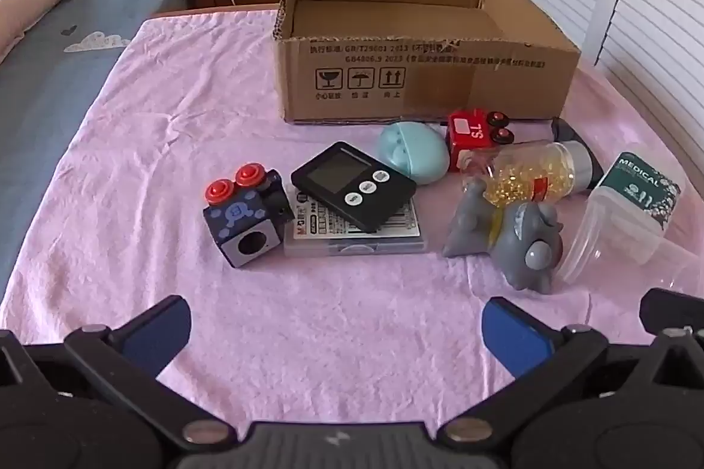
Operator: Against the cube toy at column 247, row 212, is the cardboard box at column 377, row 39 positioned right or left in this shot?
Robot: Right
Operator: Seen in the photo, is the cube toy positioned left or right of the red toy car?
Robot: Left
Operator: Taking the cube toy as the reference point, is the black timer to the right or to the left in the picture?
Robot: Right
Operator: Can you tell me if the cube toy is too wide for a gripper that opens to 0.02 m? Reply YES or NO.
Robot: YES
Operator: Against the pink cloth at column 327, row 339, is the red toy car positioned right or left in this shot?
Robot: Right
